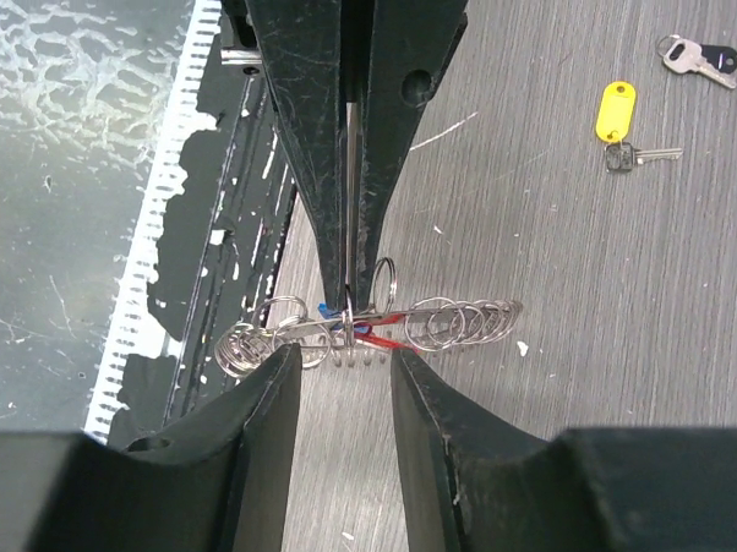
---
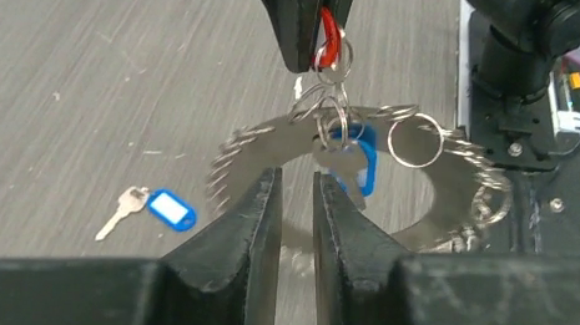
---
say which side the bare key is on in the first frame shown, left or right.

right

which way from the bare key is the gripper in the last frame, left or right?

right

